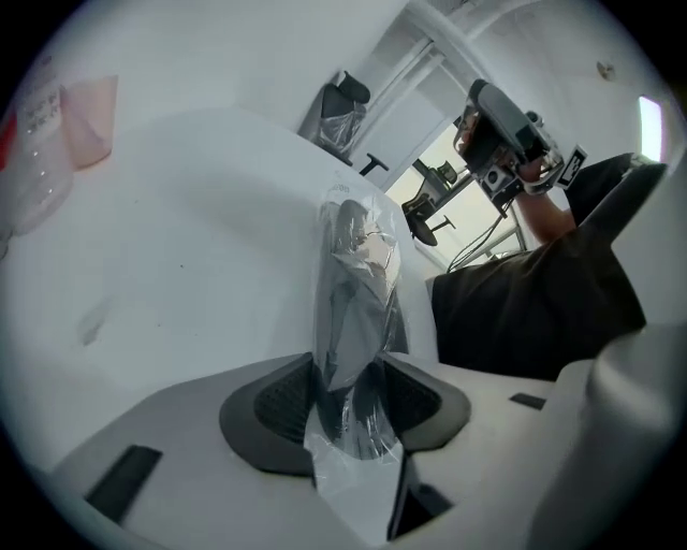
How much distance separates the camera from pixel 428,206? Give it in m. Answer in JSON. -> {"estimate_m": 1.665}
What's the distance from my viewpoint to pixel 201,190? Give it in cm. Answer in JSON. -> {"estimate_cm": 12.9}
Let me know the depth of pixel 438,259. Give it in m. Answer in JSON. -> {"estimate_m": 2.839}
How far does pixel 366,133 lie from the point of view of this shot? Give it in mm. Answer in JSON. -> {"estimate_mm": 1405}
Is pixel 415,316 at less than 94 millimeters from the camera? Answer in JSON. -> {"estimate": false}
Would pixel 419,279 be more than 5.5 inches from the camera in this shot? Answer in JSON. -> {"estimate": true}
